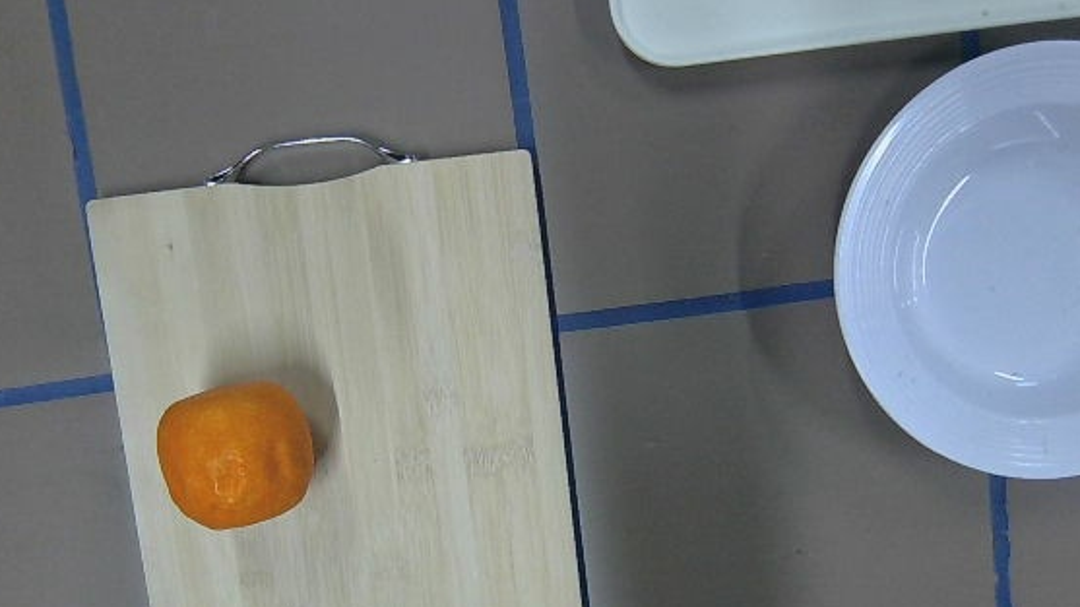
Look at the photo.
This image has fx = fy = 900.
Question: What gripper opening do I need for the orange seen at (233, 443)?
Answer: Approximately 0.073 metres

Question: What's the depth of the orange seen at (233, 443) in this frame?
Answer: Approximately 0.432 metres

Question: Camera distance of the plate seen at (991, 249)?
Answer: Approximately 0.483 metres

